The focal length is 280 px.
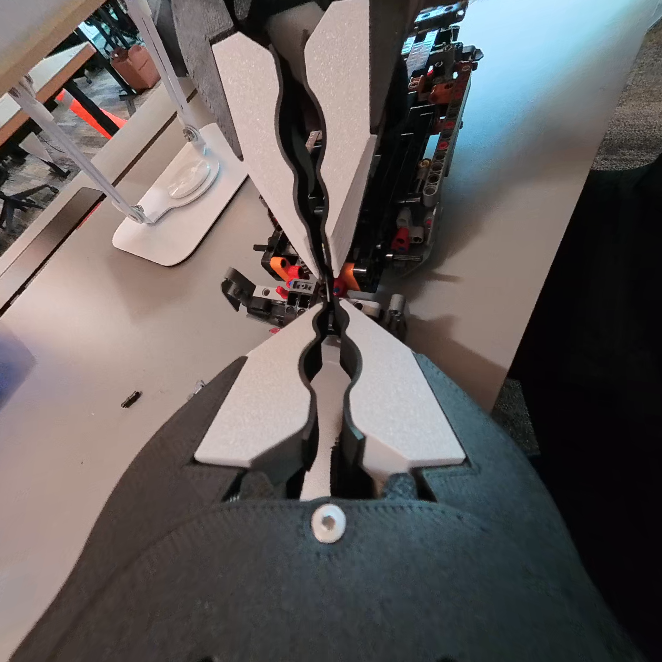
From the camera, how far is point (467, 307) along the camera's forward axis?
173mm

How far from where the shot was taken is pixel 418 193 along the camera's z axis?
16.4cm

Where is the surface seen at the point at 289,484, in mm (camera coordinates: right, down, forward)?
(-24, 91, 165)

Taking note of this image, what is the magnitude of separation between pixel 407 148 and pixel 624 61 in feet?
0.64

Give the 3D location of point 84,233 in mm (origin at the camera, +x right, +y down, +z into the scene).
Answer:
(-363, -143, 408)

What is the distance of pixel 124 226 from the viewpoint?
0.37 meters

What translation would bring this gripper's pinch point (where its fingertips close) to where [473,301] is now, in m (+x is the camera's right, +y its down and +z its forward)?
(0.089, -0.003, 0.021)

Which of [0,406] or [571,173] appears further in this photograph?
[0,406]

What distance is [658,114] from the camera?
3.225 feet

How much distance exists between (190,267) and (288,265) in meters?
0.16

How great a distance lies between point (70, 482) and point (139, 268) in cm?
21.7

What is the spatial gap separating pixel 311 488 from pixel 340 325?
0.10m

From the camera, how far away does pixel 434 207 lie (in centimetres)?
16.5

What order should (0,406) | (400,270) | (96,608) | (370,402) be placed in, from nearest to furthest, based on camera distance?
(96,608) < (370,402) < (400,270) < (0,406)

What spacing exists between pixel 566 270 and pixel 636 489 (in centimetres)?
18.1

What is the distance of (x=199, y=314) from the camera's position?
253 millimetres

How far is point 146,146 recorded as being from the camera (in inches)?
18.52

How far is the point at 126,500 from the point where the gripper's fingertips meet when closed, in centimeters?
11.5

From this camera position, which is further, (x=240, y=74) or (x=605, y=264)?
(x=605, y=264)

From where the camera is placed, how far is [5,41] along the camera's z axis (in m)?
0.18

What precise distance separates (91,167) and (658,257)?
48.2cm

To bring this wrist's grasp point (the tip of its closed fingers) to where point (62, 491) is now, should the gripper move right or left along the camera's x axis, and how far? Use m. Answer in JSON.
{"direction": "left", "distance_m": 0.216}

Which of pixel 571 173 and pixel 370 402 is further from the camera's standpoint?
pixel 571 173

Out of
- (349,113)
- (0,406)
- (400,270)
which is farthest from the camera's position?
(0,406)

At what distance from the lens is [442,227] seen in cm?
20.3

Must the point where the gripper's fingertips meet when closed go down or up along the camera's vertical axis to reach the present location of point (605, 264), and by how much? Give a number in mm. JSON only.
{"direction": "up", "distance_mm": 42}

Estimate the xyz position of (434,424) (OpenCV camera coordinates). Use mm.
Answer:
(27, 24, 72)
